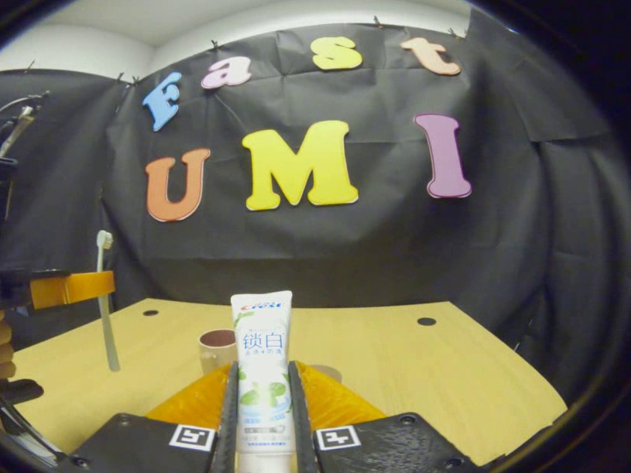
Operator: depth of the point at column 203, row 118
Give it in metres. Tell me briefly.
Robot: Somewhere near 0.847 metres.
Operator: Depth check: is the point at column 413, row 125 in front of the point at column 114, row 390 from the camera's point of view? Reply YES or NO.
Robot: NO.
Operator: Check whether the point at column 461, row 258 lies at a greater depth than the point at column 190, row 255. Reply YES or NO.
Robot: NO.
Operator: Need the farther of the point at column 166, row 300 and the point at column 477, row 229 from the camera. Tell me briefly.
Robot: The point at column 166, row 300.
